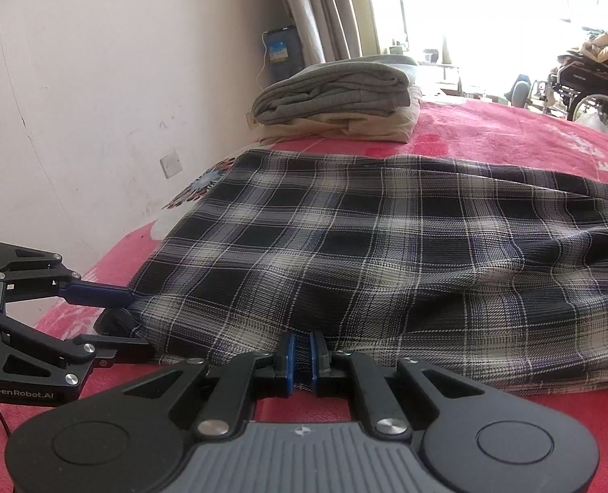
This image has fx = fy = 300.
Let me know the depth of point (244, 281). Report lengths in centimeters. approximately 16.5 cm
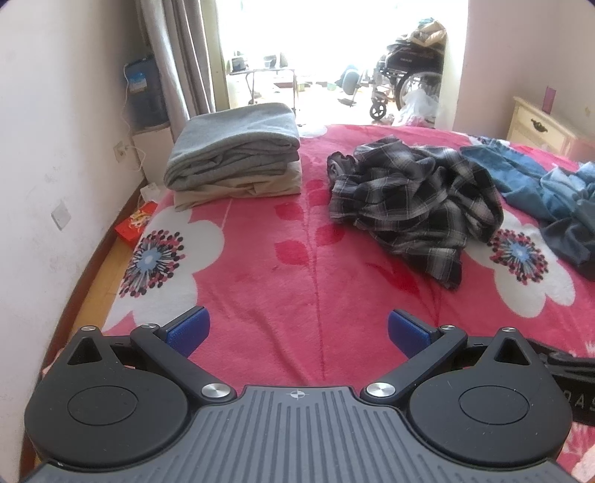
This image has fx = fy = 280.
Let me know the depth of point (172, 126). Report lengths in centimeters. approximately 122.1 cm
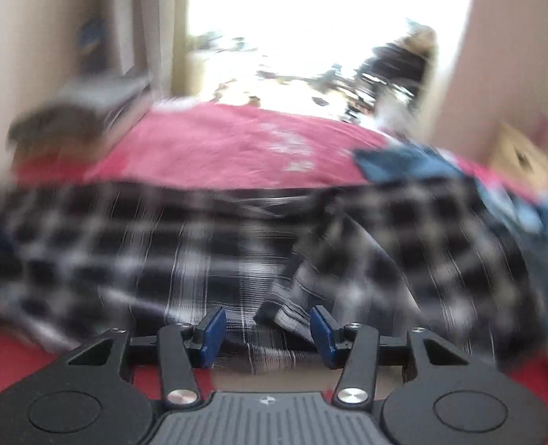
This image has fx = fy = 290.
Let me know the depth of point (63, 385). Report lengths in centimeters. approximately 4.8 cm
